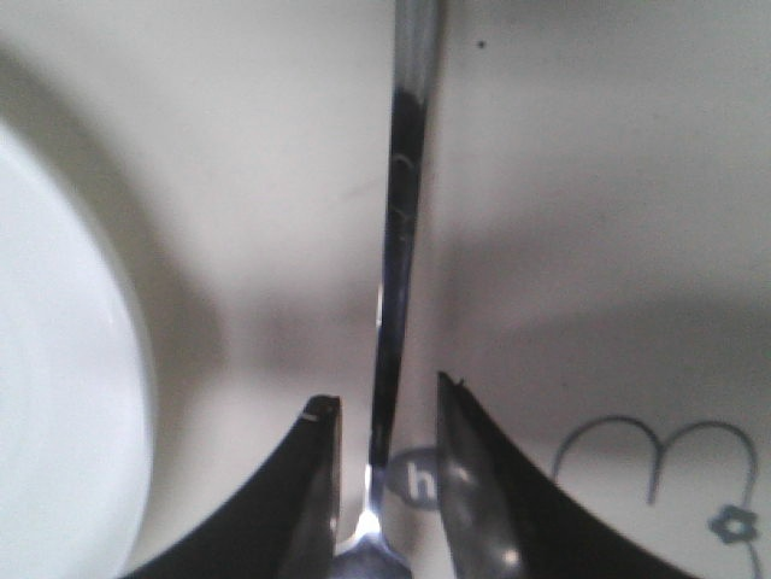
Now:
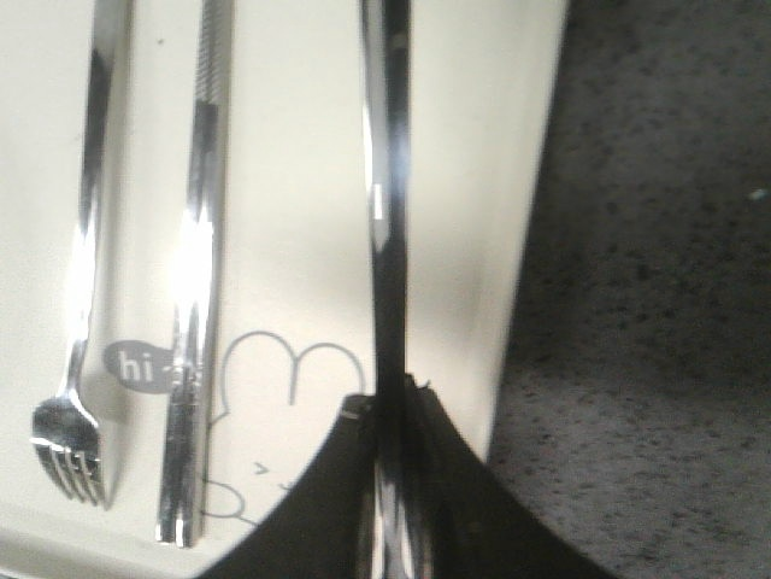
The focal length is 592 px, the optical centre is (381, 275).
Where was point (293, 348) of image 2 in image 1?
[657, 431]
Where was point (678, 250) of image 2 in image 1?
out of view
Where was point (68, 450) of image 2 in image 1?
out of view
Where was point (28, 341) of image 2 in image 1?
hidden
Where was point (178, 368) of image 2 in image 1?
hidden
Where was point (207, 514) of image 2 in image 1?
out of view
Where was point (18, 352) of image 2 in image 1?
hidden
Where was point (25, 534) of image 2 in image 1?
out of view
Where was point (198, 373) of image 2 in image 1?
hidden
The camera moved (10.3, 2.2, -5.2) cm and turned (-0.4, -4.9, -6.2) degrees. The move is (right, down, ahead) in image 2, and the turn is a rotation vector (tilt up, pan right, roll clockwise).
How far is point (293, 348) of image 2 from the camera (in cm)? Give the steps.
In image 1: (657, 431)
Lens distortion: small
Without the rotation = (657, 431) rotated by (0.4, 4.9, 6.2) degrees = (701, 466)
Disparity in x = 701 - 293 = 408 px
Pixels from centre = 701 - 381 = 320 px
Depth = (focal length · move right - pixels from centre · move ahead) / disparity = (592 · 10.3 - 320 · (-5.2)) / 408 = (6097.6 - (-1664)) / 408 = 7761.6 / 408 = 19.0 cm
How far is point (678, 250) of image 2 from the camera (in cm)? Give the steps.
In image 1: out of view, so can't triangulate
Depth by eye ≈ 16.6 cm
